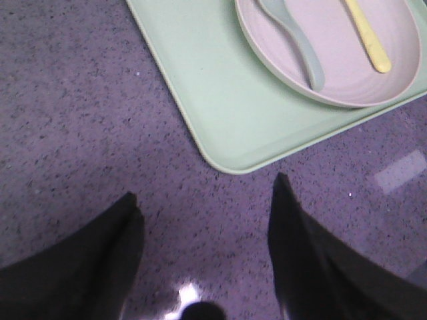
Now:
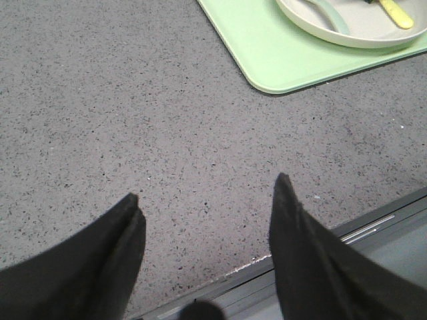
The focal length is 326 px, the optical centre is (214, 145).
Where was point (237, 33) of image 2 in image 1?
[186, 65]
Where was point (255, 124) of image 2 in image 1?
[209, 221]
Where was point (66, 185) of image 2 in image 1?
out of view
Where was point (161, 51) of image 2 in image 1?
[74, 90]
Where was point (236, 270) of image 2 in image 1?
out of view
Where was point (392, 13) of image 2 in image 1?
[370, 50]
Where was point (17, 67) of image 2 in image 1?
out of view
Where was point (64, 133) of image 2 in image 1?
out of view
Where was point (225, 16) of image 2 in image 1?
[171, 32]
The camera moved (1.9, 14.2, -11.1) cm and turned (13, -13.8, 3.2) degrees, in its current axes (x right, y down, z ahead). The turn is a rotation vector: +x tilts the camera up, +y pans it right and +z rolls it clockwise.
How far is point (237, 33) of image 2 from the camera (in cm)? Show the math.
Same point in image 1: (186, 65)
Lens distortion: small
With the camera's turn undone = (186, 65) rotated by (-13, 13.8, -3.2) degrees = (263, 140)
Parallax in y = 140 - 33 = 107 px
Pixels from centre = 140 - 145 = -5 px
Depth = (focal length * move down - pixels from centre * move ahead) / parallax = (326 * 14.2 - (-5) * (-11.1)) / 107 = (4629.2 - 55.5) / 107 = 4573.7 / 107 = 42.7 cm
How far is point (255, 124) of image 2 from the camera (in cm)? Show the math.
Same point in image 1: (209, 221)
Lens distortion: small
With the camera's turn undone = (209, 221) rotated by (-13, 13.8, -3.2) degrees = (299, 307)
Parallax in y = 307 - 124 = 183 px
Pixels from centre = 307 - 145 = 162 px
Depth = (focal length * move down - pixels from centre * move ahead) / parallax = (326 * 14.2 - 162 * (-11.1)) / 183 = (4629.2 - (-1798.2)) / 183 = 6427.4 / 183 = 35.1 cm
